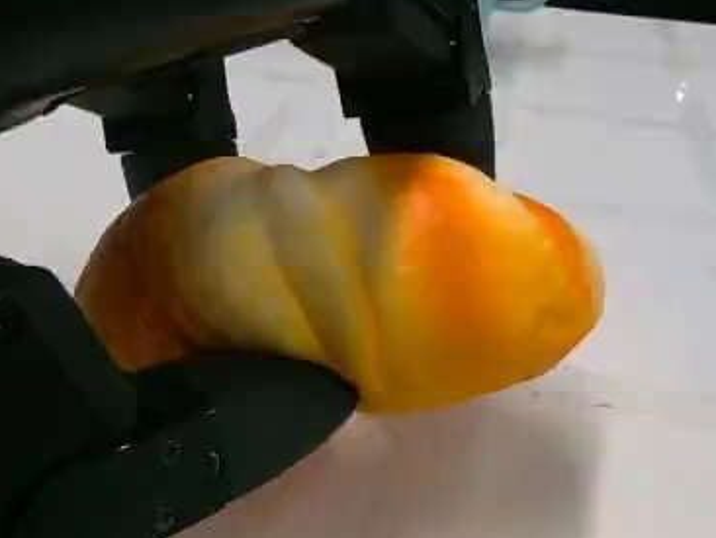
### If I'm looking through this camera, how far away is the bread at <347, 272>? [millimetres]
Seen from the camera, the bread at <347, 272> lies at a depth of 117 millimetres.

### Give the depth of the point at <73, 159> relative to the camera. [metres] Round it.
The distance between the lens and the point at <73, 159> is 0.30 metres.

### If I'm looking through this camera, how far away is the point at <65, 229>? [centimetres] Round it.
Along the camera's viewing axis, the point at <65, 229> is 26 centimetres out.

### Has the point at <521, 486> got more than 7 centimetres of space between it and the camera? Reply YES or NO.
YES

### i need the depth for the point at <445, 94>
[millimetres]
The camera is separated from the point at <445, 94> by 136 millimetres.

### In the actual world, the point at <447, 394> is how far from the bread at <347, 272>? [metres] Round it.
The actual distance between the point at <447, 394> and the bread at <347, 272> is close to 0.03 metres.

